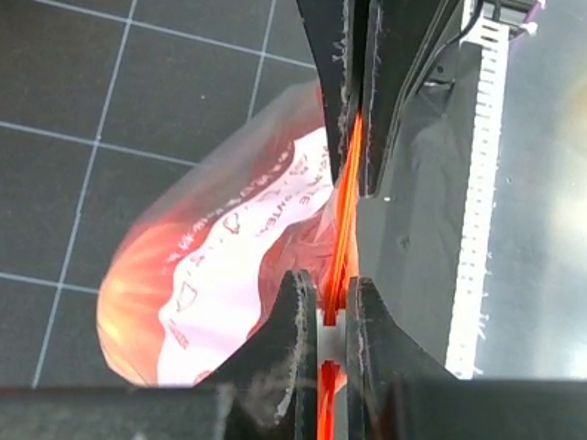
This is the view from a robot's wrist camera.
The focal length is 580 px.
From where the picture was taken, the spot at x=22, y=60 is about 463 millimeters away.
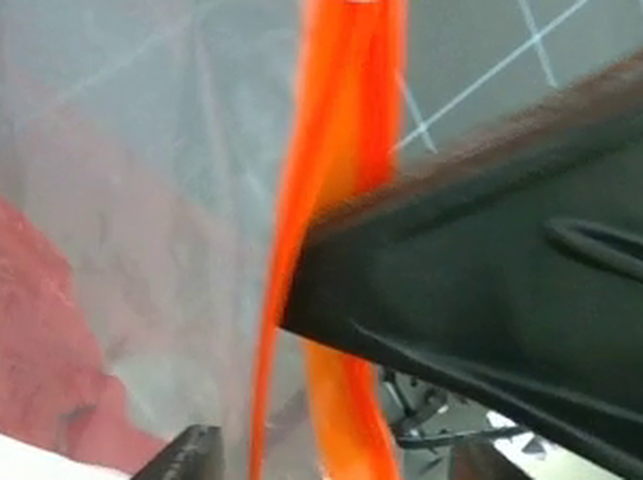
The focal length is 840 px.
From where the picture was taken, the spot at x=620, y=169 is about 89 millimeters away.
